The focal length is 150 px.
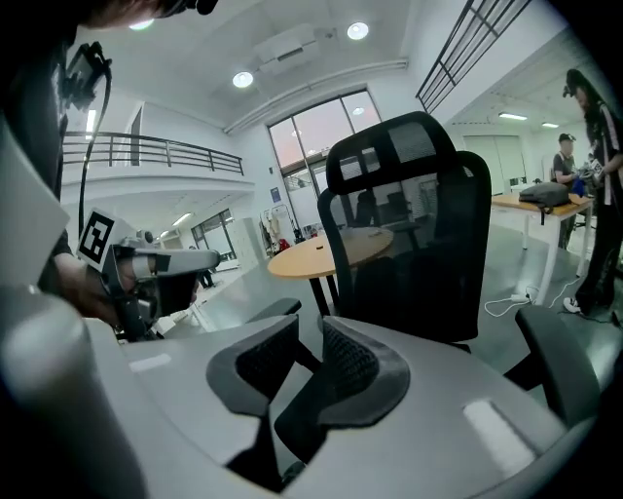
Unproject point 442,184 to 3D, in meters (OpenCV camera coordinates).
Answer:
(0.331, -0.145, 0.282)

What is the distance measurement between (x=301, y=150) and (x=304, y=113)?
1.32 m

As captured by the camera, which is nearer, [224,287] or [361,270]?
[361,270]

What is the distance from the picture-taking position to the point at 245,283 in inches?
128.18

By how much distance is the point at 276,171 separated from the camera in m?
4.35

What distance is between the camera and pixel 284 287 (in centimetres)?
249.5

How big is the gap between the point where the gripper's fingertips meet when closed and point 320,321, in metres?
1.52

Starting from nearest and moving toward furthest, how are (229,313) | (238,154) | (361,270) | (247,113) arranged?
(361,270), (229,313), (247,113), (238,154)

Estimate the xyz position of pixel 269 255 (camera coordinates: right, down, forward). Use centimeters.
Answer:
(-142.7, 46.8, 491.4)

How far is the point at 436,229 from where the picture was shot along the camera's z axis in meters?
0.31

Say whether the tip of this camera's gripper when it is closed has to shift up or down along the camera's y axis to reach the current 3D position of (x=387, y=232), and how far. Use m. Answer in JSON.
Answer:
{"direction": "up", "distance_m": 0.082}

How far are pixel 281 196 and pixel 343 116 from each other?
3206 mm

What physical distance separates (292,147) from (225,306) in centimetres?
473.3

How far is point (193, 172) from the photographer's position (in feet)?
8.36

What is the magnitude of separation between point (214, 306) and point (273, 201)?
344.7cm

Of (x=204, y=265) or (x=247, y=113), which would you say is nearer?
(x=204, y=265)

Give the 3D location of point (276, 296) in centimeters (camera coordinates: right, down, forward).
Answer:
(-53.9, 87.2, 223.1)

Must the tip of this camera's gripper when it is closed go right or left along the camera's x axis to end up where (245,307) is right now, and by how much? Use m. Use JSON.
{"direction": "left", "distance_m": 1.031}

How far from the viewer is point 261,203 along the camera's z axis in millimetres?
4706

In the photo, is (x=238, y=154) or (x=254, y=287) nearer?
(x=254, y=287)

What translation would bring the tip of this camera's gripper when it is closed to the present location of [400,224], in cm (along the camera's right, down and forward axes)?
(26.0, -10.2, 26.8)

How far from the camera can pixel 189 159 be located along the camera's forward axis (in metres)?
2.72

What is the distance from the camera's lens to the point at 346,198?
1.536 feet

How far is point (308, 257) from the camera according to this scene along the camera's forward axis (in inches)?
40.08

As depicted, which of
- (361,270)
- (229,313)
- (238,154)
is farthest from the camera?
(238,154)

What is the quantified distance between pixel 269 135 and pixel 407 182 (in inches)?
211.97

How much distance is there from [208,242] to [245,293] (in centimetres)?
497.8
